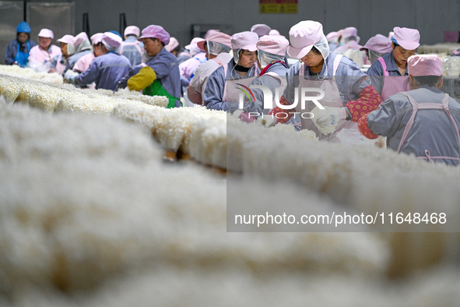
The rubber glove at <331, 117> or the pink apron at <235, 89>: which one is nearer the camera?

rubber glove

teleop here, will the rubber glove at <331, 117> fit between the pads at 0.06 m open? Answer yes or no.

No

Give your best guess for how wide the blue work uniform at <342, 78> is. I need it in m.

0.51

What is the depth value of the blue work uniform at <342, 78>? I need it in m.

4.59

